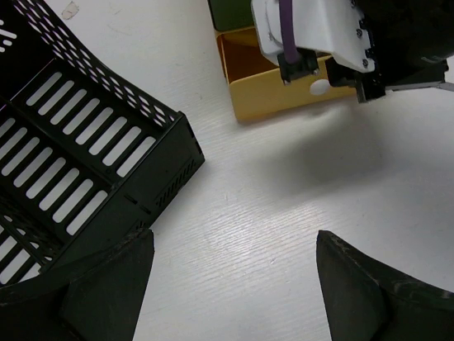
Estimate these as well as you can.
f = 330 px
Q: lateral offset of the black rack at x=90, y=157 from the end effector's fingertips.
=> 0.176 meters left.
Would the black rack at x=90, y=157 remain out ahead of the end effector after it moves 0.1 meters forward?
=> Yes.
